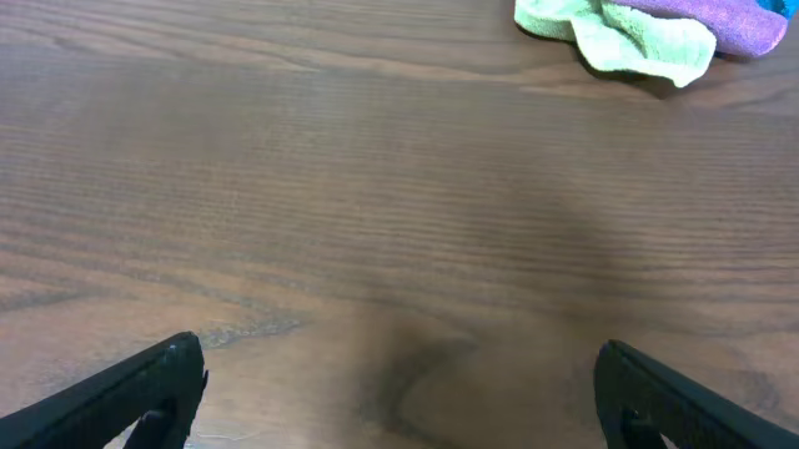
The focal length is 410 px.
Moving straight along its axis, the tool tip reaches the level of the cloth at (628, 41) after 224 mm.
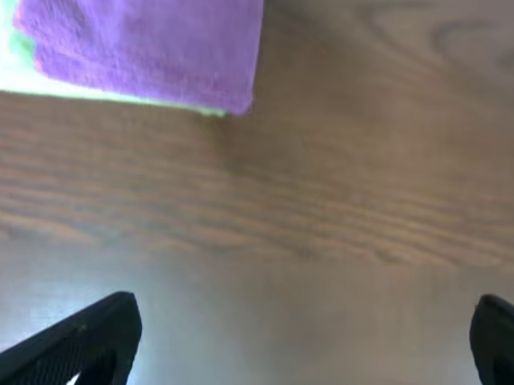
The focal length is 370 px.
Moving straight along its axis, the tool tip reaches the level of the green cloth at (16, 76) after 174 mm.
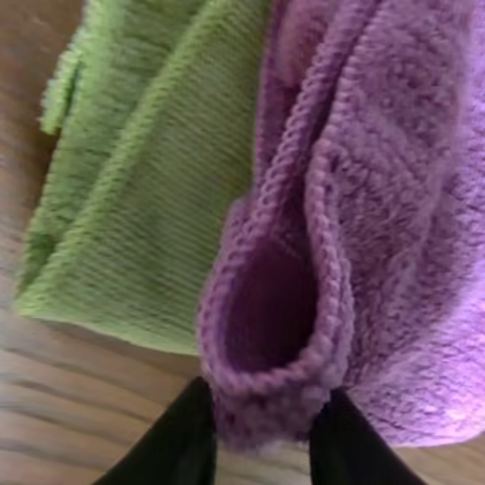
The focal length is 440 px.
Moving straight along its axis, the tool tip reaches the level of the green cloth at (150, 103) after 32 mm.
